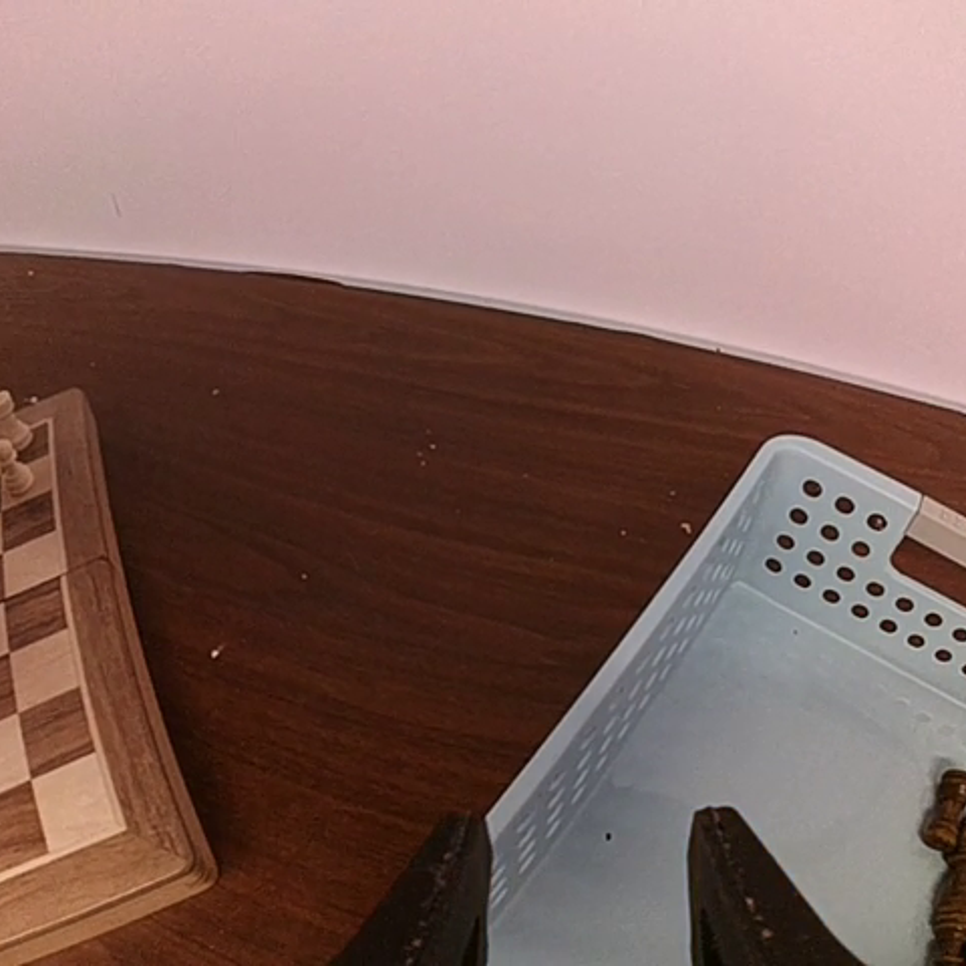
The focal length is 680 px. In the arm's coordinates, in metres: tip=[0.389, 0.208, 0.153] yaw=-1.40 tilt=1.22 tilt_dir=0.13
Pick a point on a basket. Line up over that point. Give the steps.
Basket: pixel (799, 685)
Where the gripper would land: (551, 948)
Gap right in the picture ~ 0.104 m
Gap up in the picture ~ 0.105 m
Picture right, in the arm's axes = (cos(yaw), sin(yaw)) = (cos(-1.40), sin(-1.40)) = (0.170, -0.985)
Picture up, in the arm's axes = (-sin(yaw), cos(yaw)) = (0.985, 0.170)
Move = gap right * picture right + gap up * picture up = 0.104 * (0.170, -0.985) + 0.105 * (0.985, 0.170) = (0.121, -0.085) m
Target = tip + move = (0.389, 0.208) + (0.121, -0.085) = (0.510, 0.123) m
Length of the move = sqrt(0.121**2 + (-0.085)**2) = 0.148 m
Lined up before moving (within 0.02 m)? 0.148 >= 0.02, so no
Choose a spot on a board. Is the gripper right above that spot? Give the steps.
Board: pixel (67, 834)
Where the gripper would land: (551, 948)
Gap right in the picture ~ -0.168 m
Gap up in the picture ~ 0.007 m
Picture right, in the arm's axes = (cos(yaw), sin(yaw)) = (cos(-1.40), sin(-1.40)) = (0.170, -0.985)
Picture up, in the arm's axes = (-sin(yaw), cos(yaw)) = (0.985, 0.170)
Move = gap right * picture right + gap up * picture up = -0.168 * (0.170, -0.985) + 0.007 * (0.985, 0.170) = (-0.022, 0.167) m
Target = tip + move = (0.389, 0.208) + (-0.022, 0.167) = (0.367, 0.375) m
Length of the move = sqrt((-0.022)**2 + 0.167**2) = 0.168 m
Lined up (within 0.02 m)? 0.168 >= 0.02, so no
